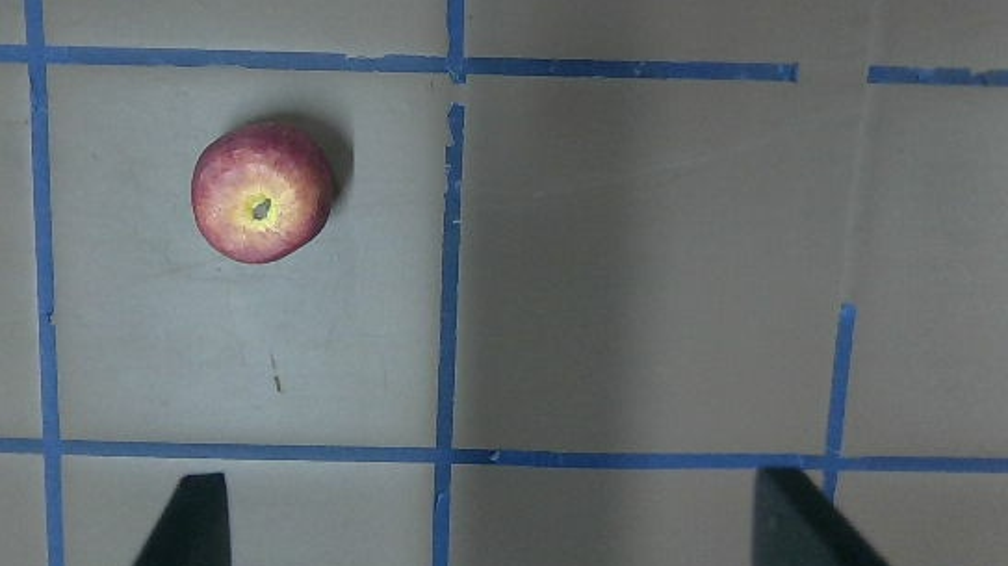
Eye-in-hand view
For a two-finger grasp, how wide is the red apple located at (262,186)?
The physical width of the red apple located at (262,186) comes out to 7.5 centimetres.

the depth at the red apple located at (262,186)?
The distance from the camera to the red apple located at (262,186) is 43.9 centimetres.

